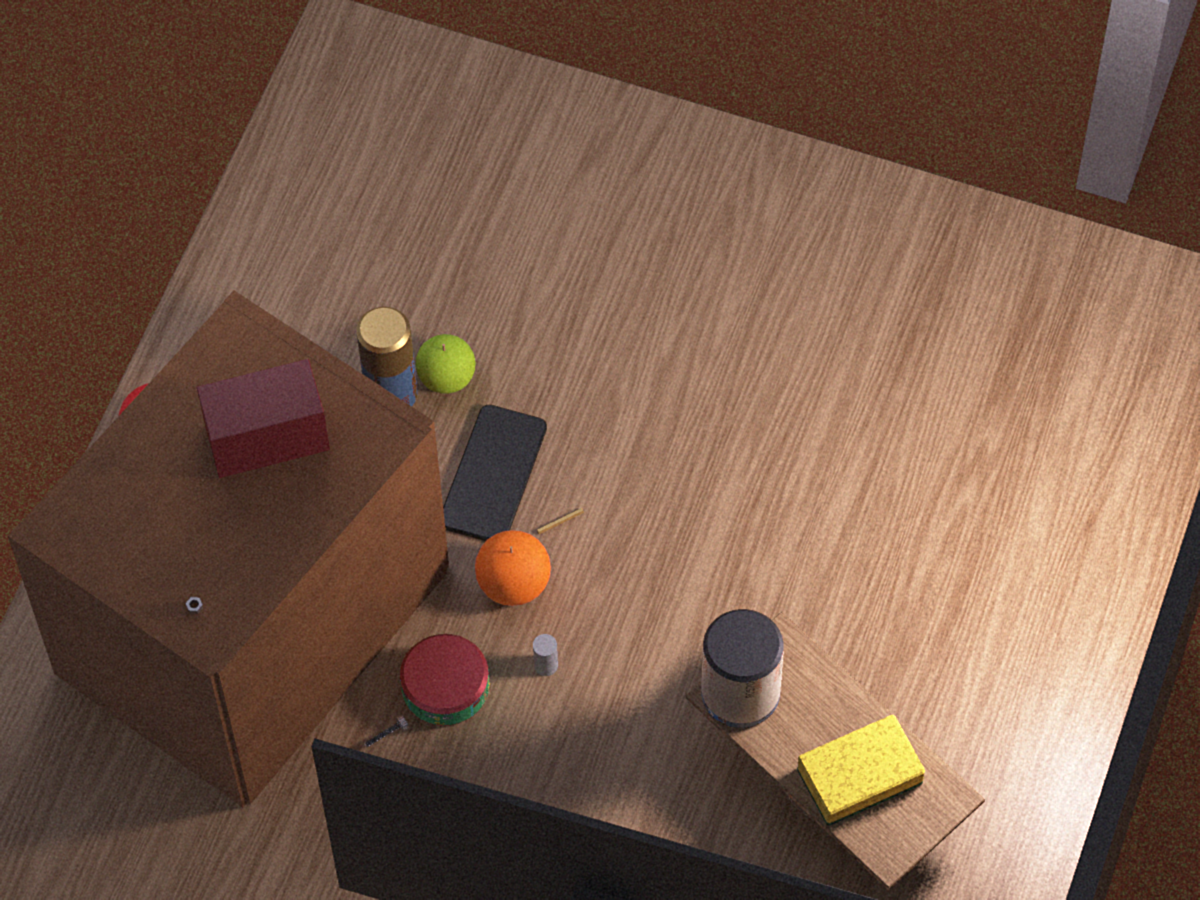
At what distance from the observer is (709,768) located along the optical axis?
3447 millimetres

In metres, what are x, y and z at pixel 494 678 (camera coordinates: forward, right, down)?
(3.495, -0.102, 0.221)

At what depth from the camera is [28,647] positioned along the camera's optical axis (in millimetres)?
3516

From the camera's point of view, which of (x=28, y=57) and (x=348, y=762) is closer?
(x=348, y=762)

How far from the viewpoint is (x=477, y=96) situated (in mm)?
3821

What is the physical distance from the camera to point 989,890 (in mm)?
3384

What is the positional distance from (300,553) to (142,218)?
165.7 centimetres

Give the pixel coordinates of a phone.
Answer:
[493,472]

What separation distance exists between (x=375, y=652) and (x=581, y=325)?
1.387 ft

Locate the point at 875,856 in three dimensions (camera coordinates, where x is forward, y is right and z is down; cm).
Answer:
(331.8, 25.3, 37.4)

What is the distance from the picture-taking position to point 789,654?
11.212 feet

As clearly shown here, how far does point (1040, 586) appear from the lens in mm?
3536

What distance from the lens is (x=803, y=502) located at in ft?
11.758

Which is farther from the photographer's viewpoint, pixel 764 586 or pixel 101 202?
pixel 101 202

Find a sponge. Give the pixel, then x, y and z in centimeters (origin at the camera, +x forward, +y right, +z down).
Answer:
(860, 770), at (332.7, 24.0, 29.6)

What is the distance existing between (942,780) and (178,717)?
71.1 centimetres

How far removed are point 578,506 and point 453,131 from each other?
46.7cm

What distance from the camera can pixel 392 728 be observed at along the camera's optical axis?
11.352ft

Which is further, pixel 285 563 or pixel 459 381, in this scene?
pixel 459 381
